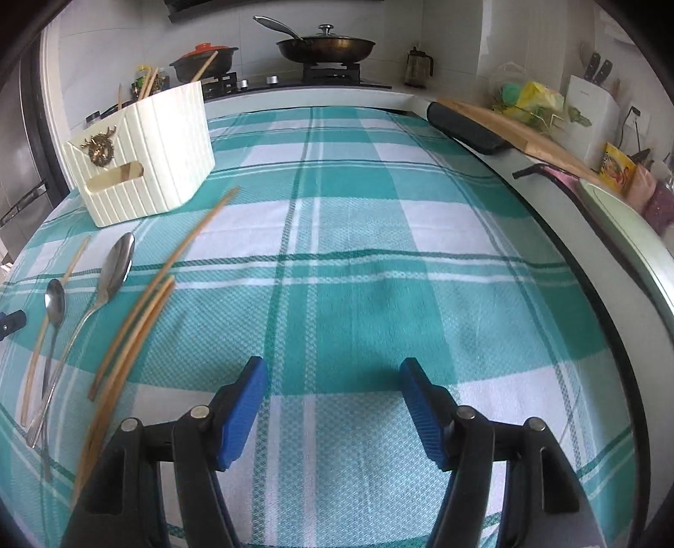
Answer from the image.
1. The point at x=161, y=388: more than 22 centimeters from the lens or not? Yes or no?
No
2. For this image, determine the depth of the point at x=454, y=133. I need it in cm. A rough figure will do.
34
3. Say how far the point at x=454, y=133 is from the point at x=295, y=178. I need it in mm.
303
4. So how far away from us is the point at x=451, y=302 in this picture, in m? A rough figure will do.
0.15
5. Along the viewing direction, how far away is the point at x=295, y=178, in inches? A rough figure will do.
10
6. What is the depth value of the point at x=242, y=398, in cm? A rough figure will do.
8
